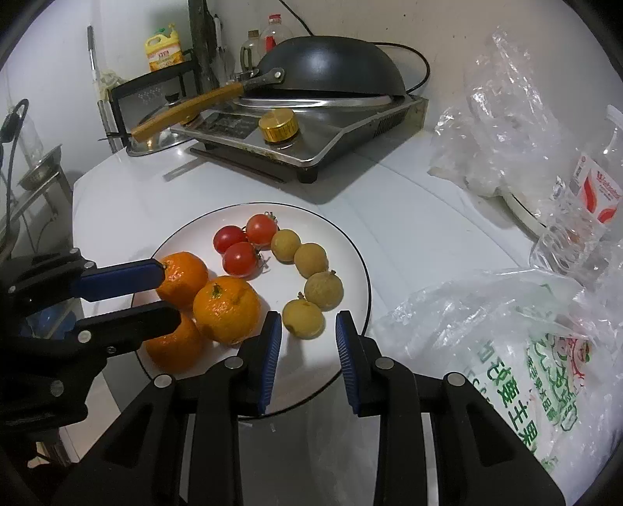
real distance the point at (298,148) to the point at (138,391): 25.5 cm.
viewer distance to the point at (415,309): 16.1 cm.
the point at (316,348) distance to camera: 14.6 cm.
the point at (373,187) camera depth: 28.5 cm.
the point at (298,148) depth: 21.5 cm.
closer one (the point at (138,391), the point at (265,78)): The point at (138,391).
